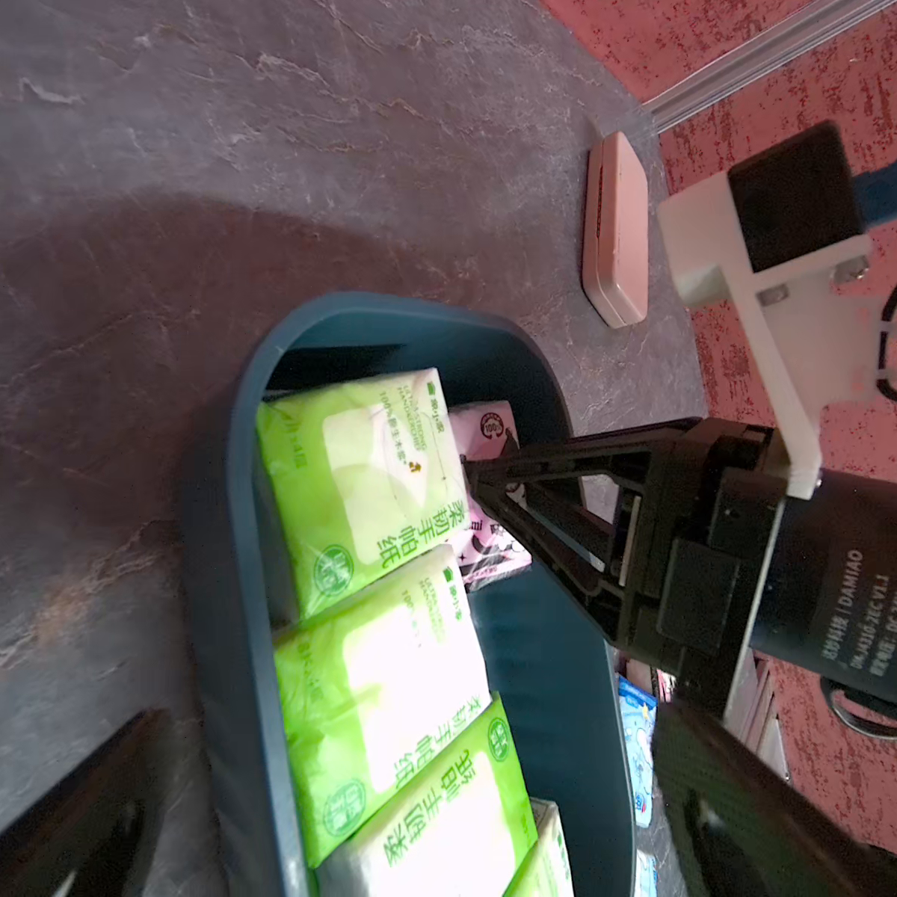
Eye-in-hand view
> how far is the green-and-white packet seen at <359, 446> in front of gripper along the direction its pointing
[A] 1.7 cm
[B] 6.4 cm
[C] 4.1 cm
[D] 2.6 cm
B
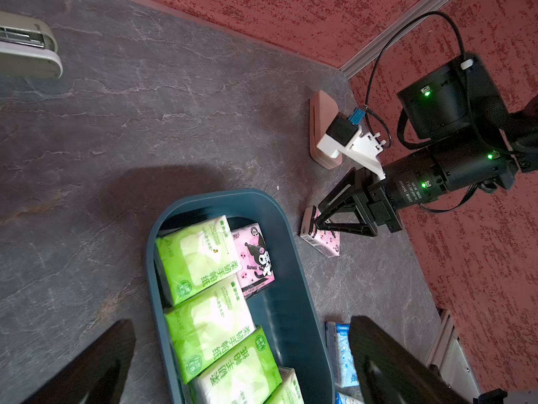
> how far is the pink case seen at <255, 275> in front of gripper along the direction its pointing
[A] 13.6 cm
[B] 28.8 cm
A
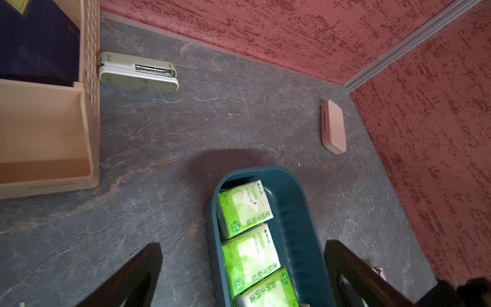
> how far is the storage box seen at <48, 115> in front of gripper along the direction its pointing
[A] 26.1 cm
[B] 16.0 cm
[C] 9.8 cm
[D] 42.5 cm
C
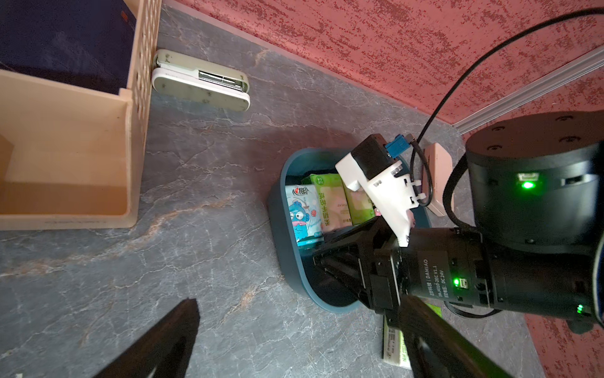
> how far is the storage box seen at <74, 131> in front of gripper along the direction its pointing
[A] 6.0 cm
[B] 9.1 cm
B
